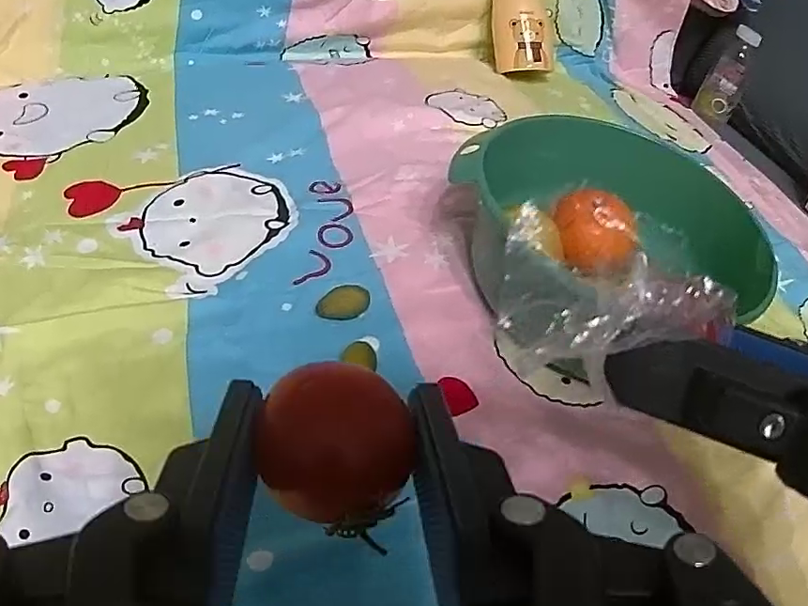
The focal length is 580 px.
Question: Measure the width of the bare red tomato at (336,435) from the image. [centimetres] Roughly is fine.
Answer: 3 cm

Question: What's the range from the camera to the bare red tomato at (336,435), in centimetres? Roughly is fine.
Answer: 10 cm

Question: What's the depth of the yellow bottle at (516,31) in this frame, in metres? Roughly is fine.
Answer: 0.59 m

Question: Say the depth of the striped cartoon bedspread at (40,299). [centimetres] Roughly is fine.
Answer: 30 cm

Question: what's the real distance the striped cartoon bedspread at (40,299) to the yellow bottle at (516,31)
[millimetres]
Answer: 543 mm

